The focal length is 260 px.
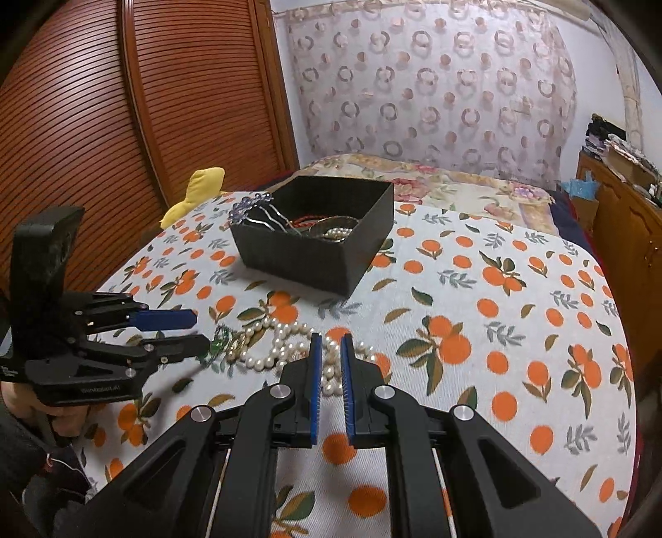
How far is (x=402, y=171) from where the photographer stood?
48.18 inches

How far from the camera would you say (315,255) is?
0.20m

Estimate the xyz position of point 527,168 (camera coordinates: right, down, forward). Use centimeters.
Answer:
(153.5, -85.8, 138.9)

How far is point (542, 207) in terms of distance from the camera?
813mm

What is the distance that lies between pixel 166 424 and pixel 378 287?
215 millimetres

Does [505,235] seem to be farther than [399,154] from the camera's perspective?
No

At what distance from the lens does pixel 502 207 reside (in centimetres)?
86.2

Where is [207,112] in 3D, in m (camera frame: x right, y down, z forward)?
(-0.499, -0.682, 0.792)

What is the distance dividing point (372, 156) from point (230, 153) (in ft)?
2.62

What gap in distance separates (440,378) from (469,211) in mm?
918

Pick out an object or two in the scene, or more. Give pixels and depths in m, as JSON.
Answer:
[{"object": "orange-print cloth", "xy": [517, 331], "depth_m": 0.163}, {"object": "jewelled hair comb", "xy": [252, 209], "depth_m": 0.245}]

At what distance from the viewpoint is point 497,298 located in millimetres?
191

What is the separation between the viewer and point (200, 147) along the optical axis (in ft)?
2.69

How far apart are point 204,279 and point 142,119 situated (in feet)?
2.55

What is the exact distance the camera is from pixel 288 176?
125.3 centimetres

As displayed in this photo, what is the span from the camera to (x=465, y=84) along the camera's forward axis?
124.7 cm

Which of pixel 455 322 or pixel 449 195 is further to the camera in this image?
pixel 449 195
